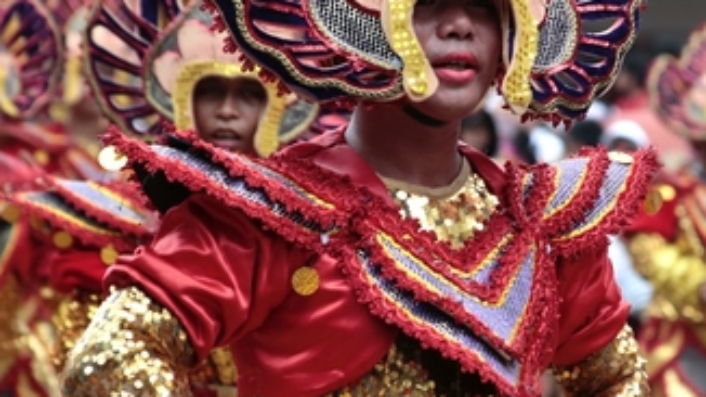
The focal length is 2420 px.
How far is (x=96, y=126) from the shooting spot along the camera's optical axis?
12.0m

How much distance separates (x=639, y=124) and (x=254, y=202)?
41.9 feet

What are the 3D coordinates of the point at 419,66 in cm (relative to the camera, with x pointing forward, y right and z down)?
(366, 10, -20)

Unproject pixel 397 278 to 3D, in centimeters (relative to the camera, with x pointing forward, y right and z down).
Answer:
(367, 7, 12)

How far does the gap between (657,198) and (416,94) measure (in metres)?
0.72

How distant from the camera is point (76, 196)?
607 cm

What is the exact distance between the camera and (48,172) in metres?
8.23

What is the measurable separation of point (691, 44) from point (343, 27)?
7.91 meters

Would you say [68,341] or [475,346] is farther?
[68,341]

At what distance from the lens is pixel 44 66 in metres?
8.20

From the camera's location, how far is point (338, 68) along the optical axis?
3698mm

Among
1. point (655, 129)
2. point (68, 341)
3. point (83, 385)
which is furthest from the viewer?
point (655, 129)

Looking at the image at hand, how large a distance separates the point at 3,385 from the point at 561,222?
3.87 meters

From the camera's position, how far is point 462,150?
3991 millimetres

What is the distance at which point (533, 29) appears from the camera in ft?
12.3

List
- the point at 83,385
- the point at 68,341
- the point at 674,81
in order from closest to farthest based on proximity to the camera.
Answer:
the point at 83,385 → the point at 68,341 → the point at 674,81

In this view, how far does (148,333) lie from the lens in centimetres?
349

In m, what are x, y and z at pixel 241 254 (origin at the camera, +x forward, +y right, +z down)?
(3.59, -0.16, 0.08)

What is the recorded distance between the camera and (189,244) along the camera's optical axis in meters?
3.57

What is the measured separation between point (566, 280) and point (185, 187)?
70 cm

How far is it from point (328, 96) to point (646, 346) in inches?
275

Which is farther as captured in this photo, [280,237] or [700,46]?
[700,46]
